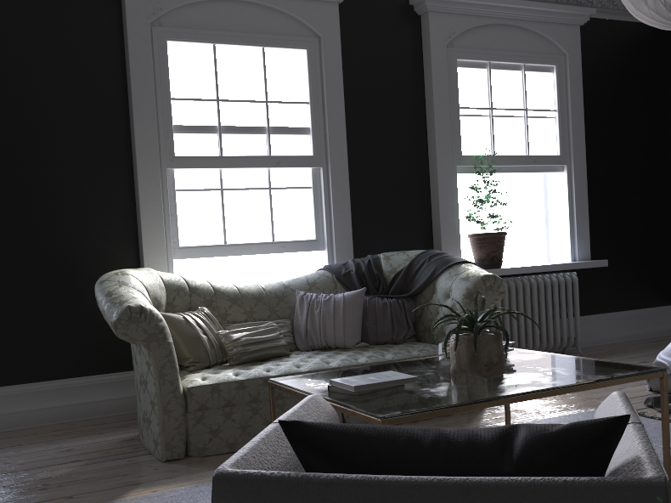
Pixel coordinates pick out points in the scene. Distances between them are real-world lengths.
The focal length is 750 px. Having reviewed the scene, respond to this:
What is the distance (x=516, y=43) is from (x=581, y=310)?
9.24 ft

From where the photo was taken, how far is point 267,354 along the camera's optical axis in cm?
512

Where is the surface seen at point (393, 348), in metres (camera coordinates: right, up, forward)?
(0.41, -0.69, 5.33)

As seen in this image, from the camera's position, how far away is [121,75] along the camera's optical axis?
19.4 feet

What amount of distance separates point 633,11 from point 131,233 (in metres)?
3.82

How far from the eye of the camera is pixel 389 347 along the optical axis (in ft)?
17.9

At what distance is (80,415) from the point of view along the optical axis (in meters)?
5.64

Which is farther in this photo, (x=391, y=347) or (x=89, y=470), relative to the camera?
(x=391, y=347)

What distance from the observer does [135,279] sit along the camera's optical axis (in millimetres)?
4902

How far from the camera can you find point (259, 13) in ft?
20.8

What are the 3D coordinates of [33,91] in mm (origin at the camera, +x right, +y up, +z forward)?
(-2251, 1192, 5613)

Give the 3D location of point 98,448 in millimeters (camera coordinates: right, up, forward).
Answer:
(-1525, -1263, 4749)

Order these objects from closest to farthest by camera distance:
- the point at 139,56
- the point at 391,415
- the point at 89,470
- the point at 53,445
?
1. the point at 391,415
2. the point at 89,470
3. the point at 53,445
4. the point at 139,56

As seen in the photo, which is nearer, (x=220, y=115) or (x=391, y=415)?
(x=391, y=415)

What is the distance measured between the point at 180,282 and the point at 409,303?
5.66 feet

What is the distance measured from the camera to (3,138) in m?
5.51

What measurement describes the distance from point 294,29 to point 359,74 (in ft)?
2.44

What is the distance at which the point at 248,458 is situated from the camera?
136 centimetres

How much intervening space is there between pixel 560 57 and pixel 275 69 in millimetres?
3137

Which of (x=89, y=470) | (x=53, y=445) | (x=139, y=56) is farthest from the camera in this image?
(x=139, y=56)

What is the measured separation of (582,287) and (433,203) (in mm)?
2064

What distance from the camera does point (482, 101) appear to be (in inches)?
290

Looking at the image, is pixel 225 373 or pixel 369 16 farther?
pixel 369 16
